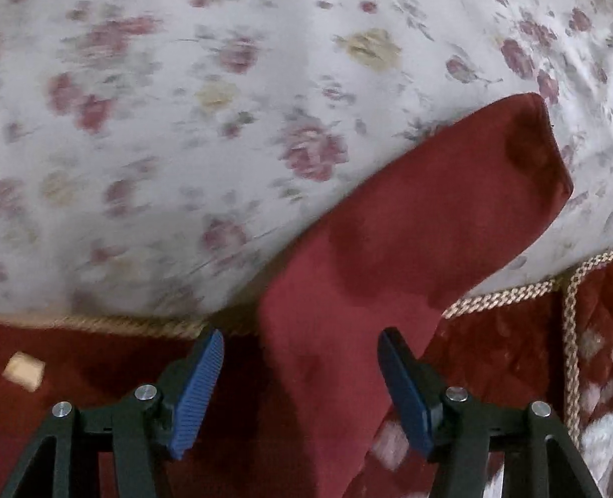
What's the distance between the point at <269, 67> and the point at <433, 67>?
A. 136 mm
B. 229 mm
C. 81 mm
C. 81 mm
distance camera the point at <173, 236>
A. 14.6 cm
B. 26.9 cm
A. 14.6 cm
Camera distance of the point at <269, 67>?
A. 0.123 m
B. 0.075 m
A. 0.123 m
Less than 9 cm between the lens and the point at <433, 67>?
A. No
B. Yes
A. No
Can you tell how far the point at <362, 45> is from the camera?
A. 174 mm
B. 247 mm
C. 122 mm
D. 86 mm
C. 122 mm
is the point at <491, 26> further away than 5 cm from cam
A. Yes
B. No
A. Yes
